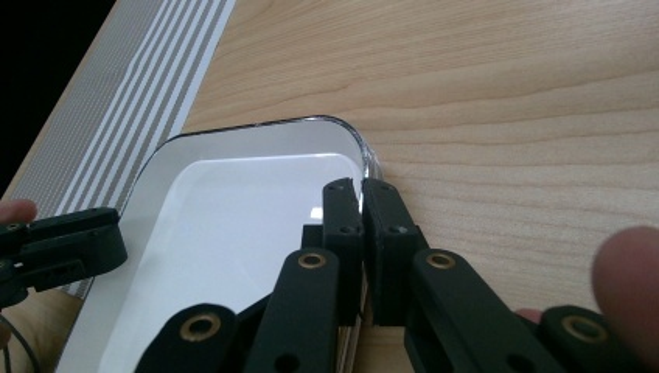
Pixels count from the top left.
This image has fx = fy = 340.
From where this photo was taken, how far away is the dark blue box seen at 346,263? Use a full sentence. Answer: I can't find the dark blue box in this picture.
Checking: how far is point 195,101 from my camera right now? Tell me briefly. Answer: The camera depth at point 195,101 is 10.3 in.
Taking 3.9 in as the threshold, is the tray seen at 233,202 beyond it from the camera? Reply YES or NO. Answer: YES.
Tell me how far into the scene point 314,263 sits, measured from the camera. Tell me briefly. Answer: The depth of point 314,263 is 2.8 in.
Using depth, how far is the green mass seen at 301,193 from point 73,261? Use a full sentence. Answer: I can't answer that: there isn't a green mass in the photo.
